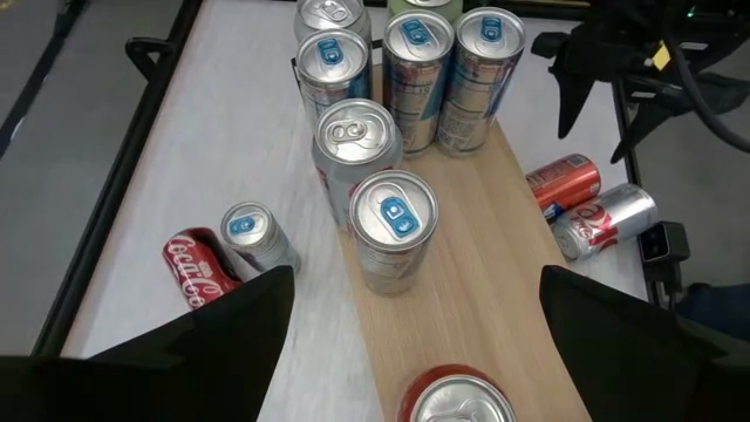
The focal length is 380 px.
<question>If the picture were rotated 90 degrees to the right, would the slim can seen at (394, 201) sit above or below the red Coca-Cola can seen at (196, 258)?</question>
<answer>below</answer>
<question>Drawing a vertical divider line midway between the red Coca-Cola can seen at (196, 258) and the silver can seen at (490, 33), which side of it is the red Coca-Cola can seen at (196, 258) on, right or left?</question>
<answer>left</answer>
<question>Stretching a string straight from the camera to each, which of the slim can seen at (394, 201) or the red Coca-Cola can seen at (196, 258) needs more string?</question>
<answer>the red Coca-Cola can</answer>
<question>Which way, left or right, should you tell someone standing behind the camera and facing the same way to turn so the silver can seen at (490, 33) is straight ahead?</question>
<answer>right</answer>
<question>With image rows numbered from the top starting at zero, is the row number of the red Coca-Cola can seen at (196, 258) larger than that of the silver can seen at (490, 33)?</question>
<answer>yes</answer>
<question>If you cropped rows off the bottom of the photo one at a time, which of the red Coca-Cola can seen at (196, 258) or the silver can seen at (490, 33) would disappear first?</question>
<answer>the red Coca-Cola can</answer>
